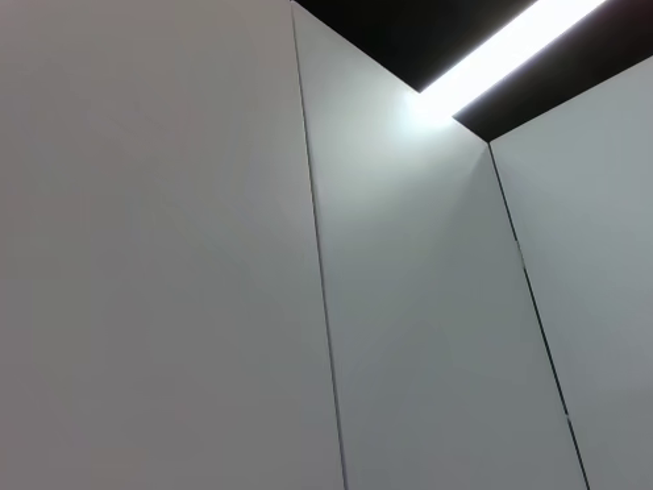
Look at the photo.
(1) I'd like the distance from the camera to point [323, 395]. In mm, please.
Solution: about 633 mm
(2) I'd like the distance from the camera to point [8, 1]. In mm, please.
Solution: about 588 mm
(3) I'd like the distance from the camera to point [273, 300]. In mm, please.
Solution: about 645 mm
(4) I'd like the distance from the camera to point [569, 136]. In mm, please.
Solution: about 1141 mm
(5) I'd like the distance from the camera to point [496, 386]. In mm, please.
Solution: about 865 mm
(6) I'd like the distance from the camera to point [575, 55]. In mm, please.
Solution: about 3061 mm
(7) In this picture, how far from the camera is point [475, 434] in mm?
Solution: about 782 mm
